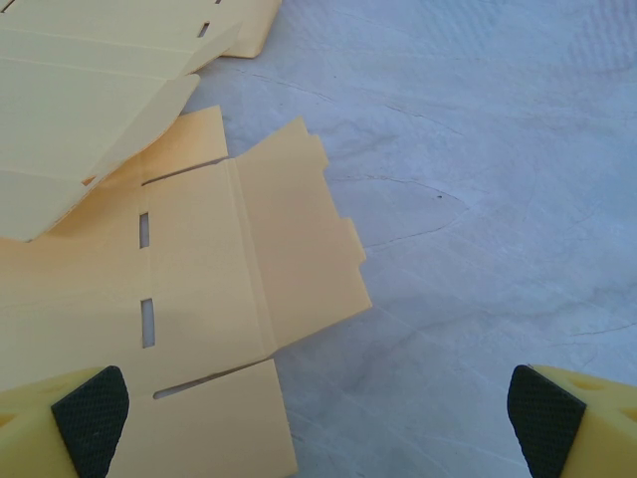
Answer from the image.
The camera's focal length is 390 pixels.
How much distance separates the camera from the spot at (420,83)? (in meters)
approx. 0.264 metres

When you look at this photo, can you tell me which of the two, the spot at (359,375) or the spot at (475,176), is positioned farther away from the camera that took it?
the spot at (475,176)

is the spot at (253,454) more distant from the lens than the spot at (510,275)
no

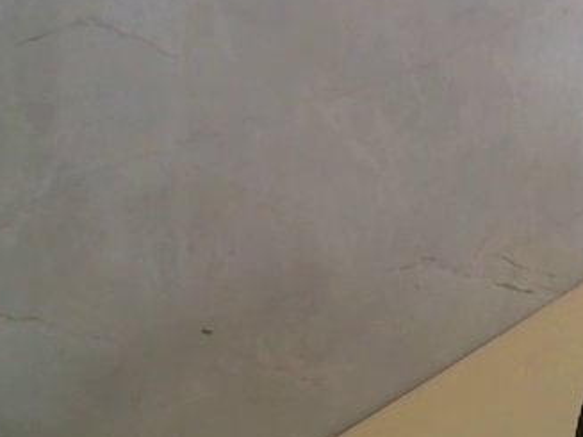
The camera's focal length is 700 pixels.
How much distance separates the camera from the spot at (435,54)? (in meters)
approx. 0.115 metres

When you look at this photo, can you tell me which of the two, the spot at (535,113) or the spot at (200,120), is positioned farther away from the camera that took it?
the spot at (535,113)

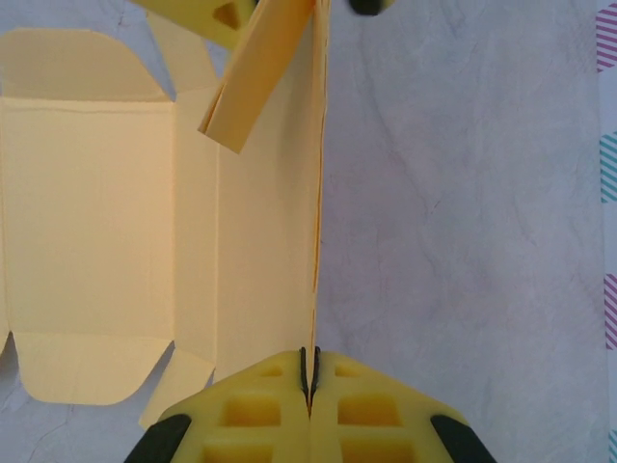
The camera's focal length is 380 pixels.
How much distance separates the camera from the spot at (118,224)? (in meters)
approx. 0.224 metres

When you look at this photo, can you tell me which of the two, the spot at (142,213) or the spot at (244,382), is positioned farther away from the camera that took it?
the spot at (142,213)

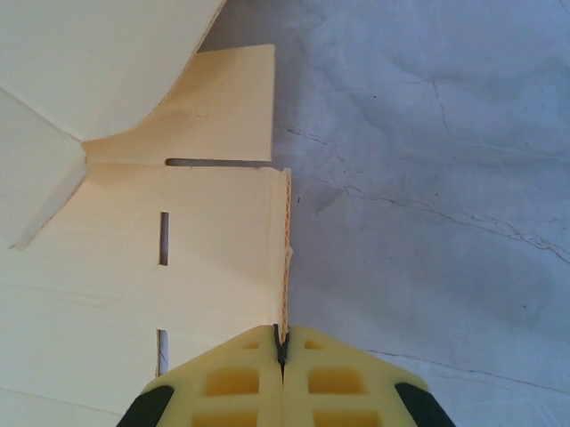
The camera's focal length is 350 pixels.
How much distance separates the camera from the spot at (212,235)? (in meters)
approx. 0.125 metres

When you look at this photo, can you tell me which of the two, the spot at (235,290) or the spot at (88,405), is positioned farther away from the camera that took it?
the spot at (88,405)

